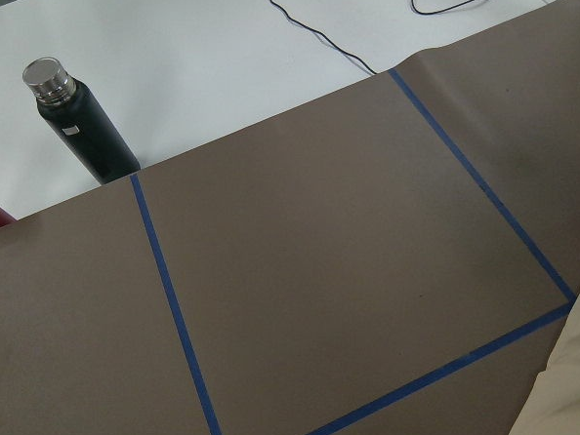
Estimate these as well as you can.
Query: Pixel column 549, row 296 to pixel column 502, row 139, how far in centimetres? No need to be exact.
Result: 21 cm.
Query: Pixel column 502, row 139 is how far from the camera in centimetres? No need to be exact.
Result: 59 cm.
Query: What depth would a depth sensor at the camera report for pixel column 46, row 252 in centimetres? No need to be exact.
Result: 58 cm.
